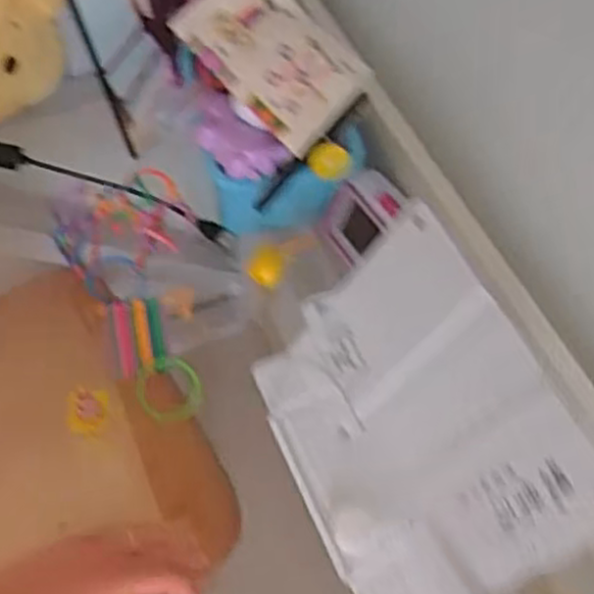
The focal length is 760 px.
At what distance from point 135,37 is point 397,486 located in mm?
404

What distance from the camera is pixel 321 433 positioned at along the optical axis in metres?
0.568

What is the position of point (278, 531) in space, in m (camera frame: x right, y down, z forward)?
(-0.032, 0.367, 1.251)

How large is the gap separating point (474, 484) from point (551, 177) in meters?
0.573

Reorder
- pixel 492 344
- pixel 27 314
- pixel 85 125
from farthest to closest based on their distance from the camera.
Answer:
pixel 27 314 → pixel 85 125 → pixel 492 344

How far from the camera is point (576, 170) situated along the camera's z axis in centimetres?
94.6

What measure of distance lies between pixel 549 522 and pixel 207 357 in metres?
0.944

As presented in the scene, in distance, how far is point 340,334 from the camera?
55.8 centimetres

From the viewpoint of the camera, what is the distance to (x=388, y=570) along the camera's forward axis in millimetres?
527

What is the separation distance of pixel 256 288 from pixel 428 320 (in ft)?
2.645

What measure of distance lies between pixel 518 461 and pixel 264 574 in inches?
33.97

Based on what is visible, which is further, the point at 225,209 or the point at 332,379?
the point at 225,209

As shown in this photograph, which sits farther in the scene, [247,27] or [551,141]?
[551,141]

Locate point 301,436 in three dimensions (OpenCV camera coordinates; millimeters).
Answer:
(2, 101, 577)

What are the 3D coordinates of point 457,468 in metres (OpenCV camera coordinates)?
(0.095, 0.102, 0.486)

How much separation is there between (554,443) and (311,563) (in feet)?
2.845

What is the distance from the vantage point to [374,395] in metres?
0.539

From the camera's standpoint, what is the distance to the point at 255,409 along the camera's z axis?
1337 millimetres

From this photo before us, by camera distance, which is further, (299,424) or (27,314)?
(27,314)

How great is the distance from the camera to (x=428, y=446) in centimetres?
50.5

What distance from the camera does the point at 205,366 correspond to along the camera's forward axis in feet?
4.410

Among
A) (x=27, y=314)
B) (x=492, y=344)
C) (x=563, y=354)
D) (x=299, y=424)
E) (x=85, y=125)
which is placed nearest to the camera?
(x=492, y=344)

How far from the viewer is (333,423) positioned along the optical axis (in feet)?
1.846
